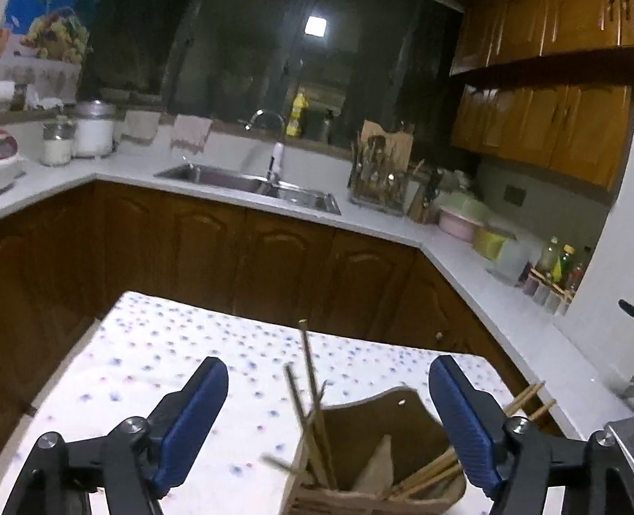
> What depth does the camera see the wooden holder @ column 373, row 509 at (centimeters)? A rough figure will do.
21 centimeters
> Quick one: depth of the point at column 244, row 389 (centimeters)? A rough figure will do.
43 centimeters
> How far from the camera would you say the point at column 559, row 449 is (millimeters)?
57 millimeters
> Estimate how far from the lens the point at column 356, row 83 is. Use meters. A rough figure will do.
1.70 meters
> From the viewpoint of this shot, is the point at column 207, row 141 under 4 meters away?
yes
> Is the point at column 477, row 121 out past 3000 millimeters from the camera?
no
